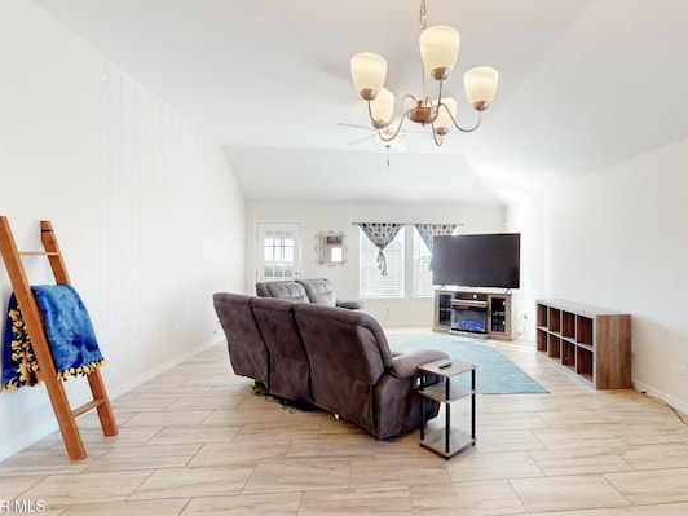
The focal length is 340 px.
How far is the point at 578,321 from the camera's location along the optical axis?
3.79 m

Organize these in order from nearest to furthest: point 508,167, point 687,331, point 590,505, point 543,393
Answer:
point 590,505 < point 687,331 < point 543,393 < point 508,167

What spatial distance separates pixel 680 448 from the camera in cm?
230

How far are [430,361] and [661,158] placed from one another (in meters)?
2.95

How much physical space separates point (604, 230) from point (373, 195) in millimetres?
3868

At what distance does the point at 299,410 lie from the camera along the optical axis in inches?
122

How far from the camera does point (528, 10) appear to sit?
214 centimetres

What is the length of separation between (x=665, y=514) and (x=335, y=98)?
3.97m

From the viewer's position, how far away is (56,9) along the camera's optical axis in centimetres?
256

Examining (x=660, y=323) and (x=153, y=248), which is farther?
(x=153, y=248)

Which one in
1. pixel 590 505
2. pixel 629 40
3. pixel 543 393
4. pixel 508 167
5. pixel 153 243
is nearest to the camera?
pixel 590 505

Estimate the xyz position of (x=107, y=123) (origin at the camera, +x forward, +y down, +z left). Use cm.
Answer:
(330, -124, 215)

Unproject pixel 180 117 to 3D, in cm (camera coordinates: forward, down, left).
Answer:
(442, -176, 202)

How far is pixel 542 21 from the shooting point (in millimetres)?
2235

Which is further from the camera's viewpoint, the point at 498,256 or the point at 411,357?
the point at 498,256

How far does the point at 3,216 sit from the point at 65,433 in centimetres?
147

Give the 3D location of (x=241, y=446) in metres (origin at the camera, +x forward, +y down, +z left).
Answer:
(2.53, 1.36, 0.73)

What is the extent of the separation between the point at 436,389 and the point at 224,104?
3651mm

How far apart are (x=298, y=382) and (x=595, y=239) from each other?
3.83 m

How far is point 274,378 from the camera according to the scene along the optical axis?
327 cm

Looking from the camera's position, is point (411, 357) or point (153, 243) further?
point (153, 243)

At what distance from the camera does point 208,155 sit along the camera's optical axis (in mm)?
5235

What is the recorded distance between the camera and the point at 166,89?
3.68m
